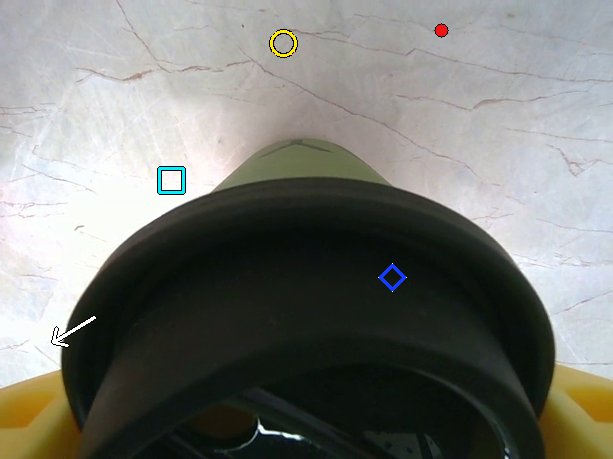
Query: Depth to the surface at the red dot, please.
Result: 13.9 cm
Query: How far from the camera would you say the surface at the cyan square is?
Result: 16.7 cm
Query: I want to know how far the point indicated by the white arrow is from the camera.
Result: 21.1 cm
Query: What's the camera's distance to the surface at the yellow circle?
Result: 14.1 cm
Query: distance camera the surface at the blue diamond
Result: 5.3 cm
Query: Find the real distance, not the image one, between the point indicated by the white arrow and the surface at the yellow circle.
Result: 20.2 cm
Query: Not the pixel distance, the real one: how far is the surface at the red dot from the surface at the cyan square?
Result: 12.5 cm
